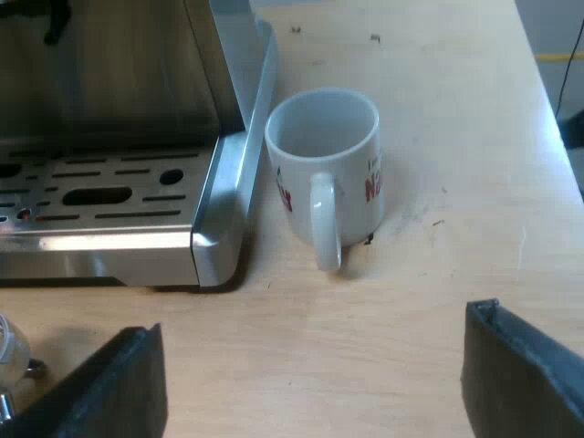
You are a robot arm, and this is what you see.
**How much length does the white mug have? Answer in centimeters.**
13.8cm

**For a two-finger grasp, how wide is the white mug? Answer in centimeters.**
7.5cm

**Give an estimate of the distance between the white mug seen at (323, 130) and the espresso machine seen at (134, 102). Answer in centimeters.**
15.8cm

